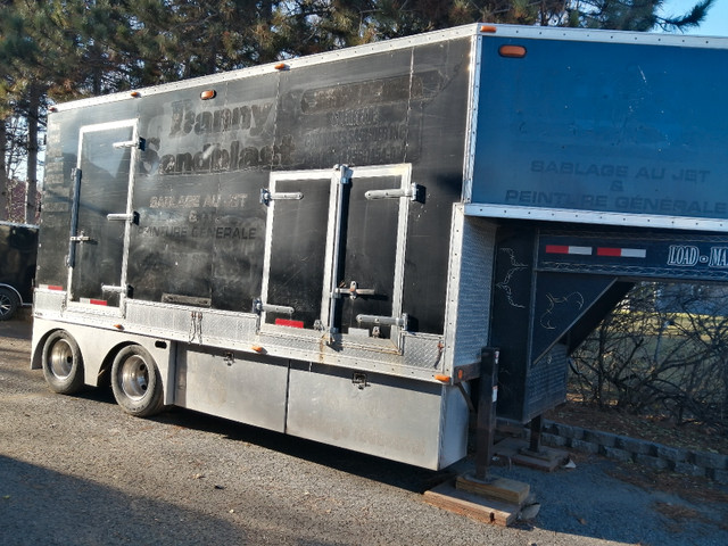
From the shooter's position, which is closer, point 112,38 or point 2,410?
point 2,410

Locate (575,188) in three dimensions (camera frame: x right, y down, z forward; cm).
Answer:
(158, -63, 459)

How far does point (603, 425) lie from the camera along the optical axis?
7.58 meters

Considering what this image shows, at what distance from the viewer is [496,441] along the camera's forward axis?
669 cm

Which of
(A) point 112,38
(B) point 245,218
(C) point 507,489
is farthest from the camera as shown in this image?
(A) point 112,38

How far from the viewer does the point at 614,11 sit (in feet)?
28.8

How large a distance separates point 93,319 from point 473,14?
6605 millimetres

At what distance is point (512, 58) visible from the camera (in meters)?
4.77

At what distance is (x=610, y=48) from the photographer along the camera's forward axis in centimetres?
464

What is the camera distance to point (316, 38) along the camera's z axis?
402 inches

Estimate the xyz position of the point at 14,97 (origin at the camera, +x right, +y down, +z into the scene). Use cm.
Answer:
(-712, -358, 1251)

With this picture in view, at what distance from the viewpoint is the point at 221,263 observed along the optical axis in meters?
6.11

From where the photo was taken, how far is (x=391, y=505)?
193 inches

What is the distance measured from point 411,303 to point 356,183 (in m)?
1.16

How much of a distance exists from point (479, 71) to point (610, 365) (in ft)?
17.2

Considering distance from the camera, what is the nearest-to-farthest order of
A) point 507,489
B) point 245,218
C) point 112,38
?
point 507,489 < point 245,218 < point 112,38

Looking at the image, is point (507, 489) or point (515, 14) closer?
point (507, 489)

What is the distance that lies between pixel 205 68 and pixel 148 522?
8859 mm

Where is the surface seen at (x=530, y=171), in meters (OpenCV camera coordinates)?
(1.27, -0.77, 4.67)

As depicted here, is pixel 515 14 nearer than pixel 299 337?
No

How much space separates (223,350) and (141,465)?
1314 mm

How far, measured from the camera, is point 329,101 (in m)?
5.50

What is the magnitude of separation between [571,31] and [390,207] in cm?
192
